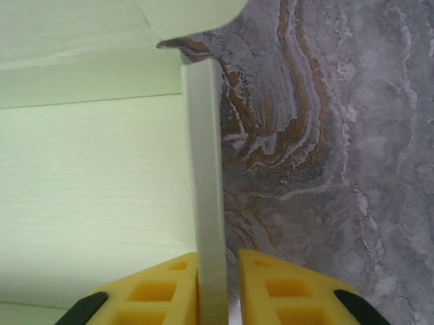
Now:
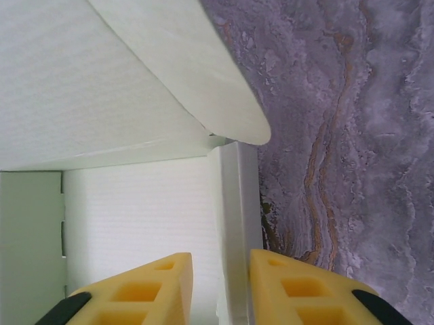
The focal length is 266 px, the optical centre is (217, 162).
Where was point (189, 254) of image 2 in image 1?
moved
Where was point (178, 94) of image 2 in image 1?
out of view
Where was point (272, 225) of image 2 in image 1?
[243, 98]
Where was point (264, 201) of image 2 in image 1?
[229, 70]
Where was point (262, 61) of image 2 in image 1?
out of view
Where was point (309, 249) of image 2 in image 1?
[294, 116]
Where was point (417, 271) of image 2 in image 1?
[419, 106]
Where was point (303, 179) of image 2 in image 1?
[276, 30]
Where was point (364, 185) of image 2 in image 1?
[350, 19]
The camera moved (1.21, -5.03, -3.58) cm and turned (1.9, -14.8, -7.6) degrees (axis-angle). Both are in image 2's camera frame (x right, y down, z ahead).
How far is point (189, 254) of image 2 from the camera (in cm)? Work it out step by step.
Match in image 1: it moved, so can't triangulate
Depth ≈ 8.8 cm
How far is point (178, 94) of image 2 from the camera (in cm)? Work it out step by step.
Match in image 1: out of view, so can't triangulate
Depth ≈ 7.7 cm
